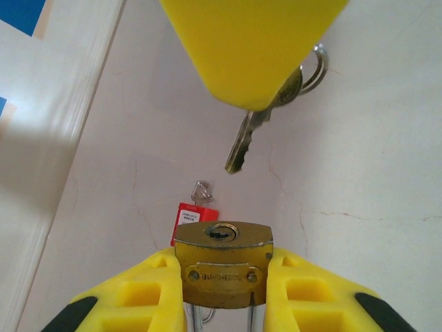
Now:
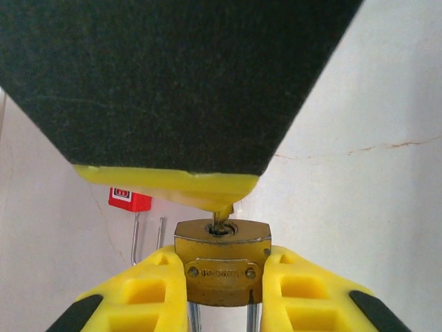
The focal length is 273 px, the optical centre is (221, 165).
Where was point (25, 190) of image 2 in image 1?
[85, 226]
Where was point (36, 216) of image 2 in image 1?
[93, 251]
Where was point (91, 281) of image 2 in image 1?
hidden
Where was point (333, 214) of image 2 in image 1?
[402, 275]
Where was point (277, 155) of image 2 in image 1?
[340, 212]
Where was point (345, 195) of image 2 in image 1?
[414, 257]
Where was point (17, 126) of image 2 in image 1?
[85, 167]
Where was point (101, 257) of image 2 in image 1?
hidden
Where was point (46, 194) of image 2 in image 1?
[105, 231]
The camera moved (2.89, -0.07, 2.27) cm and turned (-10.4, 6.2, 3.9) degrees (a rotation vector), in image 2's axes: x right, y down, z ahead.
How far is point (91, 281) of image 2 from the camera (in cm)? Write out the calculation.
Match in image 1: hidden, so can't triangulate
Depth ~ 29.0 cm
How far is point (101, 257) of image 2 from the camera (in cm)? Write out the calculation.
Match in image 1: hidden, so can't triangulate
Depth ~ 28.4 cm
